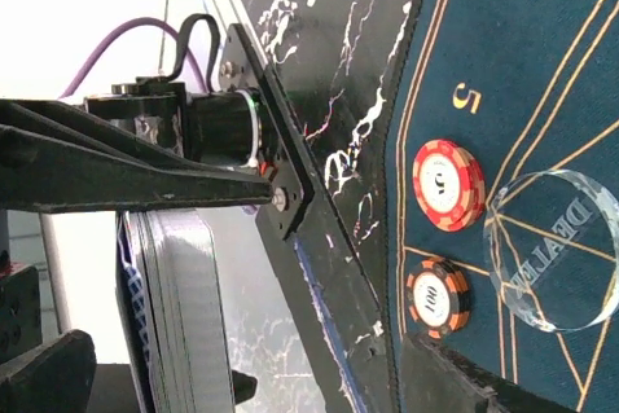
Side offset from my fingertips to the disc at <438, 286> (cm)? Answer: 9.1 to the right
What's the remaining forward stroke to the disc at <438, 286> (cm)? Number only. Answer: 9.2
